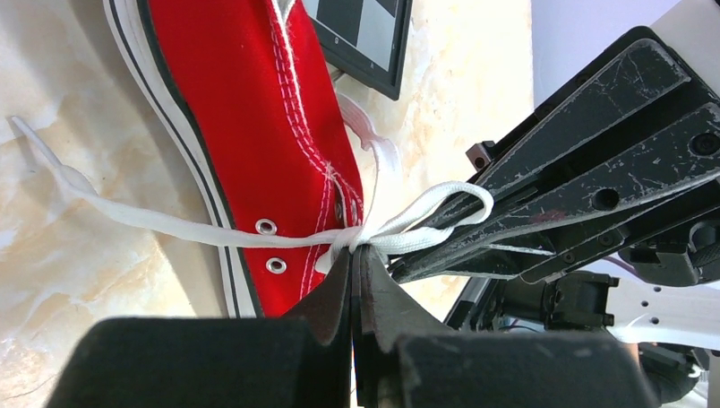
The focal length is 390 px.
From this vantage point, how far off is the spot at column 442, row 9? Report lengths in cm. About 35.5 centimetres from the camera.
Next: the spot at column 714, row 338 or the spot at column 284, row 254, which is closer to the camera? The spot at column 284, row 254, it seems.
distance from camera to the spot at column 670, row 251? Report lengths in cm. It's roughly 22.4 centimetres from the lens.
